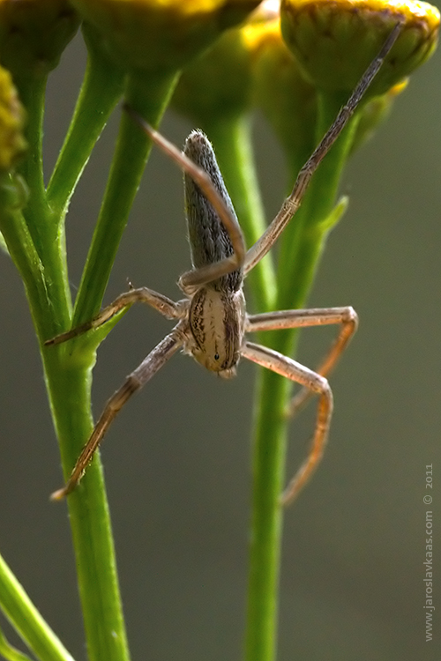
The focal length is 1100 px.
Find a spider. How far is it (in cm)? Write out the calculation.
Position in the image: (225, 295)
Edge pixels: (63, 496), (398, 24)
Span in pixels = √((398 − 63)² + (496 − 24)²) = 579 px
Real span ≈ 2.4 cm
Distance from the camera = focal length × real span ÷ span in pixels = 1100 × 2.4 ÷ 579 = 4.6 cm
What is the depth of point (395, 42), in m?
0.039
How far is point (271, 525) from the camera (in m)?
0.044
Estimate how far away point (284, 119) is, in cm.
4.7
